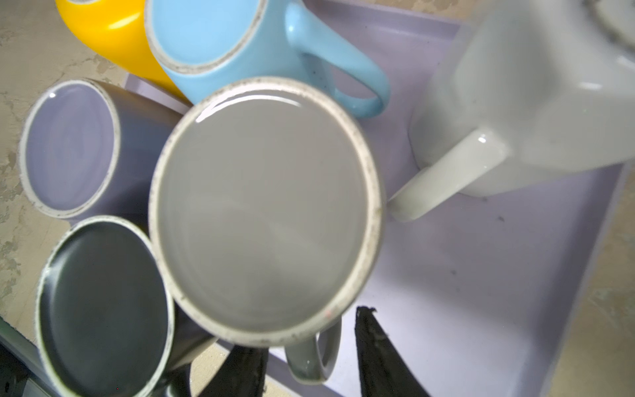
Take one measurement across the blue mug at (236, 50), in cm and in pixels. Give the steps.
Actual size ≈ 10.0 cm
Edge pixels: (149, 43), (373, 62)
Size in the image = √((373 - 149)² + (62 - 43)²) = 225 px
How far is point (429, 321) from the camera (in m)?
0.154
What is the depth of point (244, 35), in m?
0.082
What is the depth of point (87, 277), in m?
0.103
